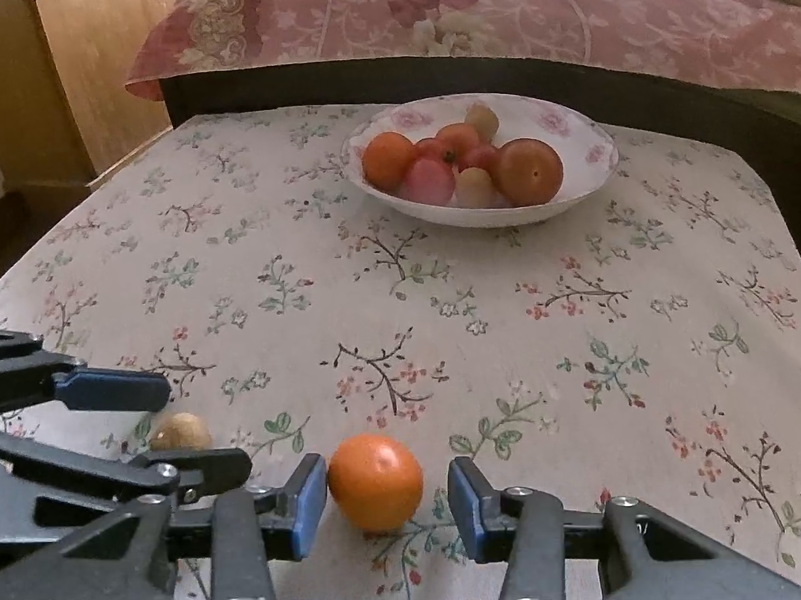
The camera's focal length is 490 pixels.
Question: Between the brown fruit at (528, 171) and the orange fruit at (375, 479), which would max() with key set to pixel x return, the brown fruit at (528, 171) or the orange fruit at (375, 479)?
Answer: The brown fruit.

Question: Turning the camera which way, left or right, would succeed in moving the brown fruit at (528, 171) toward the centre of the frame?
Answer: Right.

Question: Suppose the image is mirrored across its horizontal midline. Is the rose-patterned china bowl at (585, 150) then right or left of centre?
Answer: Right.

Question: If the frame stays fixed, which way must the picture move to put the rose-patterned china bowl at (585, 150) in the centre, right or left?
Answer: Left.

